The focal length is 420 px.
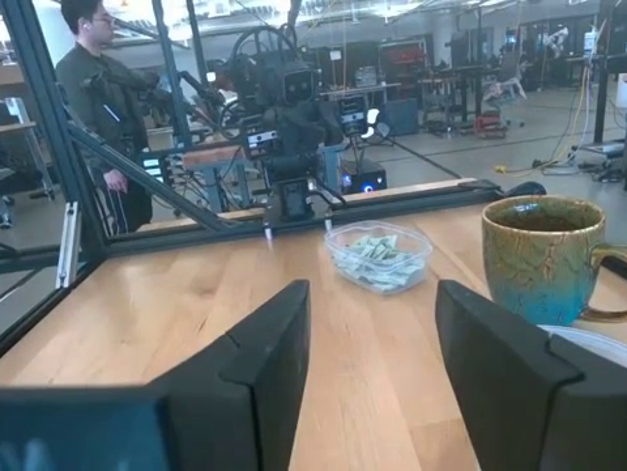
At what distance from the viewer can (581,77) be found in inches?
165.89

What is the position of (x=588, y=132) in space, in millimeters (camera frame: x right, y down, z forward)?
(2824, -1052, 4195)

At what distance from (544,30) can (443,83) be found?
3.731ft

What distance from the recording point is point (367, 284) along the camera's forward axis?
20.77 inches

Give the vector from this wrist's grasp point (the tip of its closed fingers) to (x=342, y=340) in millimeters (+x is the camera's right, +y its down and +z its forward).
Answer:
(14, 88, 322)

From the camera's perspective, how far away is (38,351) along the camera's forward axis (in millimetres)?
500

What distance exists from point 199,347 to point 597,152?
14.214ft

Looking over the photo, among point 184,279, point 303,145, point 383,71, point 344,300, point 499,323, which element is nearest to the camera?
point 499,323

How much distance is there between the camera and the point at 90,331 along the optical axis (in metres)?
0.529

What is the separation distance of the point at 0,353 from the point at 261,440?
0.580 metres

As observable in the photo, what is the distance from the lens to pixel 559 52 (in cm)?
437.8

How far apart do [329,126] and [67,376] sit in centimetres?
42.7

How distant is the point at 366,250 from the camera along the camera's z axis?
544mm

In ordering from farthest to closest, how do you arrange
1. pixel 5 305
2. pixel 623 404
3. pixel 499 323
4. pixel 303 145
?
1. pixel 5 305
2. pixel 303 145
3. pixel 499 323
4. pixel 623 404

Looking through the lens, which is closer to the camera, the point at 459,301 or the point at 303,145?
the point at 459,301

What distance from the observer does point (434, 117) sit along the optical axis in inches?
188.28

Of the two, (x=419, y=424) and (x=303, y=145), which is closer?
(x=419, y=424)

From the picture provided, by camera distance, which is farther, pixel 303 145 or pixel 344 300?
pixel 303 145

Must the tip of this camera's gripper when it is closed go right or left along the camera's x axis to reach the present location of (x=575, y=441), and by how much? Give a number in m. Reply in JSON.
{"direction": "right", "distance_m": 0.019}

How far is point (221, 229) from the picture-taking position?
777 millimetres

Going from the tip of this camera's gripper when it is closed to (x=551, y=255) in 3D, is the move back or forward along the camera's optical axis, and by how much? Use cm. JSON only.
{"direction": "forward", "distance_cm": 22.7}

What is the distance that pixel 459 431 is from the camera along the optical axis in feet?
0.992

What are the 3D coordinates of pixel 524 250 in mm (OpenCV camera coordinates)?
(177, 13, 347)

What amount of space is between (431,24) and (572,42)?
149.8cm

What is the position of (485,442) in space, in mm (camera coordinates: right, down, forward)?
(34, 40, 81)

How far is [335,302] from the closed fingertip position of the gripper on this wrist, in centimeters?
40.2

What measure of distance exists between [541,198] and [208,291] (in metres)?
0.426
